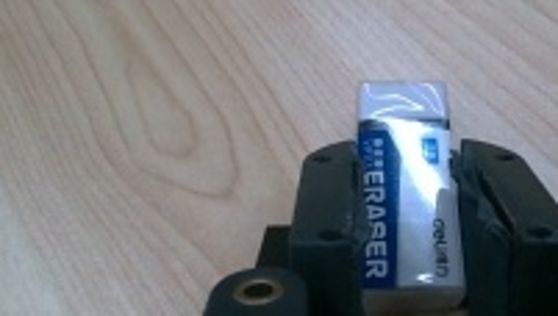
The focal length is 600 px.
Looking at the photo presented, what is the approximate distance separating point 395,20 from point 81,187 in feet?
0.256

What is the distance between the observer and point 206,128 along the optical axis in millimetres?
131

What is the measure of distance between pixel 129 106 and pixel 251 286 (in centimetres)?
7.8

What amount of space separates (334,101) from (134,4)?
59mm

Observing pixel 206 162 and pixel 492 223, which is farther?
pixel 206 162

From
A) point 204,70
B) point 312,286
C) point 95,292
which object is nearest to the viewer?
point 312,286

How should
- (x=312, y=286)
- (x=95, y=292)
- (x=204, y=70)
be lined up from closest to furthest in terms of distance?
(x=312, y=286), (x=95, y=292), (x=204, y=70)

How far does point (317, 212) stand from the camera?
7.6 cm

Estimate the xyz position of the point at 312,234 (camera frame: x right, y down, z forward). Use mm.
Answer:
(4, 9, 72)

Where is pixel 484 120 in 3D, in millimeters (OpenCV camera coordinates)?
(43, -8, 122)

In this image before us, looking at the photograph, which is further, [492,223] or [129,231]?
[129,231]

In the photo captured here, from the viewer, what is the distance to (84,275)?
0.383ft

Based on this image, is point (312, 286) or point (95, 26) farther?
point (95, 26)

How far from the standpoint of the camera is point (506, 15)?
0.137 meters

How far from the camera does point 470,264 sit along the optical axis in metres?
0.082

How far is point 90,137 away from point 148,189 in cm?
2.0

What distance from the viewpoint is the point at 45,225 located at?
0.124m

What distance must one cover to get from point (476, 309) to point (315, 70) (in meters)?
0.071

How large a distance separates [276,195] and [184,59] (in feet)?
0.140

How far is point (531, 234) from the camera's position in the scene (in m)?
0.069

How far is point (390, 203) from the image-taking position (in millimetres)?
89

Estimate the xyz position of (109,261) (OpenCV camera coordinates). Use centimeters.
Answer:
(-3.1, 1.9, 11.8)

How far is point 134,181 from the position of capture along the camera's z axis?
0.126 m
